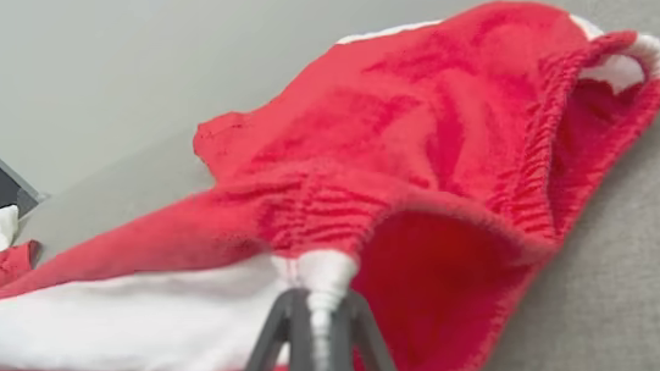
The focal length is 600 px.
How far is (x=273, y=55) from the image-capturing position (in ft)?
2.711

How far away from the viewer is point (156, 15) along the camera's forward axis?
0.838m

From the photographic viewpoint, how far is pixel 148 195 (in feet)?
1.430

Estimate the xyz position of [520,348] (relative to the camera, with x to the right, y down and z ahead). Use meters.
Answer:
(0.056, 0.048, 0.171)

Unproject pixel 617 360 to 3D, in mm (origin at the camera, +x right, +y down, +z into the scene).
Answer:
(76, 46, 153)

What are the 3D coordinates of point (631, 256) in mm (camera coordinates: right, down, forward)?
(88, 21, 173)

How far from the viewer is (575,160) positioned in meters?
0.201

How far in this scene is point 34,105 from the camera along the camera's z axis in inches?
40.50

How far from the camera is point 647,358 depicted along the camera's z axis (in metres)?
0.150

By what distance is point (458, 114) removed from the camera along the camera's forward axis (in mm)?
215

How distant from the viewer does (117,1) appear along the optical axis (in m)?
0.841

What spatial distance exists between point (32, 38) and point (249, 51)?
35.5 cm

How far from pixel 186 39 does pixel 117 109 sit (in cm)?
20.2

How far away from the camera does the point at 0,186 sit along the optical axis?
228.3cm

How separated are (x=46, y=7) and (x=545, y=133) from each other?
869 mm
